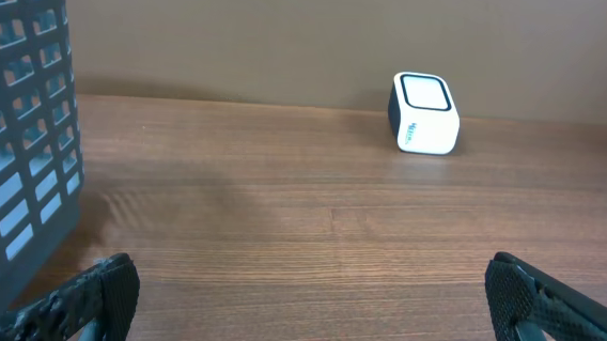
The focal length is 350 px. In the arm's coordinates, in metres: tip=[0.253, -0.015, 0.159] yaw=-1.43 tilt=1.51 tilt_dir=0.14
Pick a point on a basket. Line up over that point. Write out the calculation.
Basket: pixel (29, 176)
Where the gripper would land: below the picture
Error right in the picture ≈ -0.196 m
Error up in the picture ≈ 0.135 m
Picture right, in the arm's axes = (cos(yaw), sin(yaw)) = (cos(-1.43), sin(-1.43)) = (0.140, -0.990)
Picture up, in the arm's axes = (-sin(yaw), cos(yaw)) = (0.990, 0.140)
Move = error right · picture right + error up · picture up = -0.196 · (0.140, -0.990) + 0.135 · (0.990, 0.140) = (0.106, 0.213) m
Target = tip + move = (0.253, -0.015) + (0.106, 0.213) = (0.359, 0.198) m
Length of the move = √(0.106² + 0.213²) = 0.238 m
Lined up before moving (within 0.02 m)? 0.238 ≥ 0.02, so no
